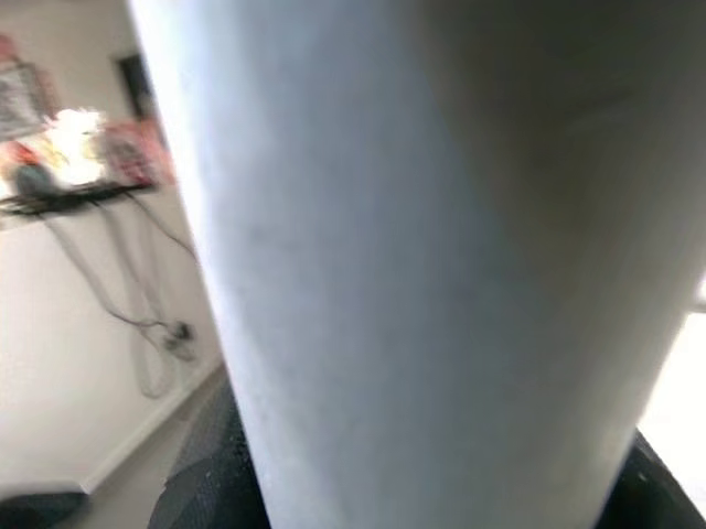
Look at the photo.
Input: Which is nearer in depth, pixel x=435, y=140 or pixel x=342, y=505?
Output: Pixel x=435, y=140.
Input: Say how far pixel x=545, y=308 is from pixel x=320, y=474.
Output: 37 millimeters.
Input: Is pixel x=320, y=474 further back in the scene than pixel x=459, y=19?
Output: Yes.
